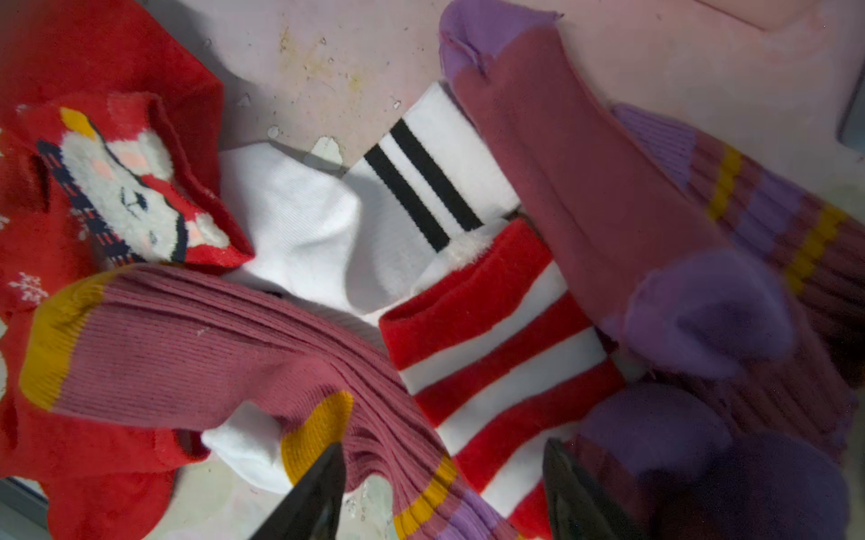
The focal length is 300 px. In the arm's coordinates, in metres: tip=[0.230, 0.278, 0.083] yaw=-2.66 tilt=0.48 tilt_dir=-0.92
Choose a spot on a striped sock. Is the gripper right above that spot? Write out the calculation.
Striped sock: at (496, 370)
Spot straight below the gripper: (443, 411)
Gap right in the picture ≈ 0.021 m
Gap up in the picture ≈ 0.016 m
Picture right, in the arm's axes = (cos(yaw), sin(yaw)) = (cos(-2.66), sin(-2.66)) = (-0.886, -0.463)
Picture up, in the arm's axes = (-sin(yaw), cos(yaw)) = (0.463, -0.886)
Move = gap right · picture right + gap up · picture up = 0.021 · (-0.886, -0.463) + 0.016 · (0.463, -0.886) = (-0.011, -0.024) m
Goal = tip + move = (0.230, 0.278) + (-0.011, -0.024) = (0.219, 0.254) m
Length of the move = √((-0.011)² + (-0.024)²) = 0.026 m
Lined up (within 0.02 m)? 0.026 ≥ 0.02, so no
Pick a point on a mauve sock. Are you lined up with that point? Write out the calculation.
Mauve sock: at (375, 401)
Spot straight below the gripper: (443, 411)
Gap right in the picture ≈ -0.035 m
Gap up in the picture ≈ -0.005 m, ignoring height (the point only appears above the landing spot because of the viewpoint)
Picture right, in the arm's axes = (cos(yaw), sin(yaw)) = (cos(-2.66), sin(-2.66)) = (-0.886, -0.463)
Picture up, in the arm's axes = (-sin(yaw), cos(yaw)) = (0.463, -0.886)
Move = gap right · picture right + gap up · picture up = -0.035 · (-0.886, -0.463) + (-0.005) · (0.463, -0.886) = (0.029, 0.021) m
Goal = tip + move = (0.230, 0.278) + (0.029, 0.021) = (0.259, 0.299) m
Length of the move = √(0.029² + 0.021²) = 0.036 m
Lined up (within 0.02 m)? 0.036 ≥ 0.02, so no
